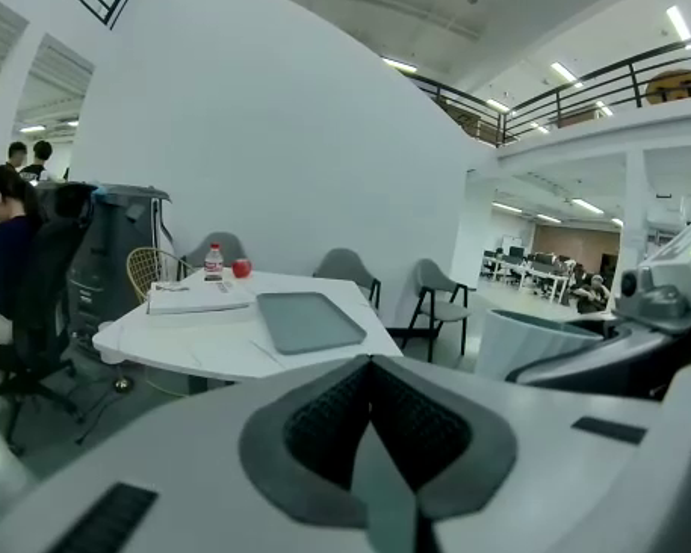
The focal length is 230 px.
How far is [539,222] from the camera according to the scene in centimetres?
497.7

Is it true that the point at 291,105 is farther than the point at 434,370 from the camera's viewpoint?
Yes

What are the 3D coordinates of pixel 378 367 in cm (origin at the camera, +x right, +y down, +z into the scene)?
(1.5, 4.3, 10.4)

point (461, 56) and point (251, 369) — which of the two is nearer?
point (251, 369)

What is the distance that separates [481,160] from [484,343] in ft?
15.024

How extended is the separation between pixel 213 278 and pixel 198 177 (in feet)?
4.382

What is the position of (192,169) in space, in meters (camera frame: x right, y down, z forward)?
(-1.232, -0.804, 1.523)

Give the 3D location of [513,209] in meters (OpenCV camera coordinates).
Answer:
(4.216, -1.598, 4.705)

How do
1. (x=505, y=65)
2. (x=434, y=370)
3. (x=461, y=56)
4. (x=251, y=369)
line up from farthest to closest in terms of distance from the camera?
(x=461, y=56)
(x=505, y=65)
(x=251, y=369)
(x=434, y=370)

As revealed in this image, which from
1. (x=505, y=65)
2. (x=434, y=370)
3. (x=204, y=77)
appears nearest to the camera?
(x=434, y=370)

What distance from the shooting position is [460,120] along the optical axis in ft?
10.828

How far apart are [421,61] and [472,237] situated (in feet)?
17.109

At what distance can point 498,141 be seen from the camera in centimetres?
326.1

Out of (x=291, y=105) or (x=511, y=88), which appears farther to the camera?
(x=511, y=88)

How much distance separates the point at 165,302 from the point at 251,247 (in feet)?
4.390

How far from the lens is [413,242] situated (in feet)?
6.362

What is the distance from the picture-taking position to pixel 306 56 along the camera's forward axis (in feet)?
4.518

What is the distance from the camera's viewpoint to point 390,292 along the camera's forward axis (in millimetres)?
2019

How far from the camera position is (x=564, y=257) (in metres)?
4.438

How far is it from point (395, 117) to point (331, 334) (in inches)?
73.57

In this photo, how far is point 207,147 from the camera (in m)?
1.496

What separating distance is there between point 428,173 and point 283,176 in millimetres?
1239

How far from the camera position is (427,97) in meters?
1.595
